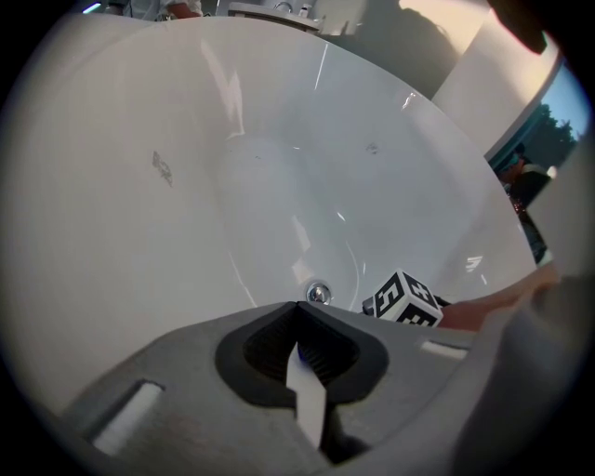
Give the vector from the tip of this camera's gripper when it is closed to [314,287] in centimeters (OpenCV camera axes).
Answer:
(3.9, 8.2, 24.0)

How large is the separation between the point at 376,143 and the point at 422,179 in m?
0.168

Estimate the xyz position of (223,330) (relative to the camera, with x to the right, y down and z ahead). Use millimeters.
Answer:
(-37, 48, 58)

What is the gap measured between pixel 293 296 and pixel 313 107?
68.6 cm

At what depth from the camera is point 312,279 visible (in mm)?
358

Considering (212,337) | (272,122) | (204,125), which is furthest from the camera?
(272,122)

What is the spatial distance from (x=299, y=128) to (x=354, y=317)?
659mm

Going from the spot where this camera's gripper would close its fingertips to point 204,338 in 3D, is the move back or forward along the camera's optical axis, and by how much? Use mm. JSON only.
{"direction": "back", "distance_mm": 60}

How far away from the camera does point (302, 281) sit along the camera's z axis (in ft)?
1.160

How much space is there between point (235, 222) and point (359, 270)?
1.229 ft

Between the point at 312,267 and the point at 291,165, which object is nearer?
the point at 312,267

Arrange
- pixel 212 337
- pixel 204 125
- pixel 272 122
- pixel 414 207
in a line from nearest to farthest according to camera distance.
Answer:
pixel 212 337 < pixel 414 207 < pixel 204 125 < pixel 272 122

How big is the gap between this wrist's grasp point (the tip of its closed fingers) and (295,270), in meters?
0.255

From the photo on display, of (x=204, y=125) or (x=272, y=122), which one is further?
(x=272, y=122)

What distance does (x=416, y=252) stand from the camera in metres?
0.286

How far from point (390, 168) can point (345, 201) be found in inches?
6.39

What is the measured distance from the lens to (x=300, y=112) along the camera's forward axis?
481mm

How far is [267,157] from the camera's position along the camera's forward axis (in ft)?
1.628

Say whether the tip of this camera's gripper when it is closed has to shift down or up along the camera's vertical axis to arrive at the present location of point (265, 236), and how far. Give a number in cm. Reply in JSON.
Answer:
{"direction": "up", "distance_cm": 5.1}

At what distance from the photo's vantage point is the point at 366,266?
36.0cm

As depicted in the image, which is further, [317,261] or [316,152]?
[316,152]

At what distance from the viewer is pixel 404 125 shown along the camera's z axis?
26.3cm

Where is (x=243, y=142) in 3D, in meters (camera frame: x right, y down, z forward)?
(-0.221, -0.385, 0.496)

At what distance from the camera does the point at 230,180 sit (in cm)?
42.8

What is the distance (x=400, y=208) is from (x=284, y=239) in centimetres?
32.5

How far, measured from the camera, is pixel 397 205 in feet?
1.051

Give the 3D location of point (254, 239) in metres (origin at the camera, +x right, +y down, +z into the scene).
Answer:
(-0.117, 0.010, 0.375)
